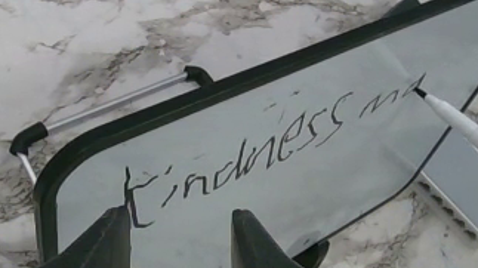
> For the part of the whiteboard at <314, 135> to be kept by the crop, which half of the frame should be trimmed off, left or right?
left
> Which direction, left or right, in the camera's frame, would you tell someone to slide the gripper so it sits level with the marker at <475, 134> side to side?
right
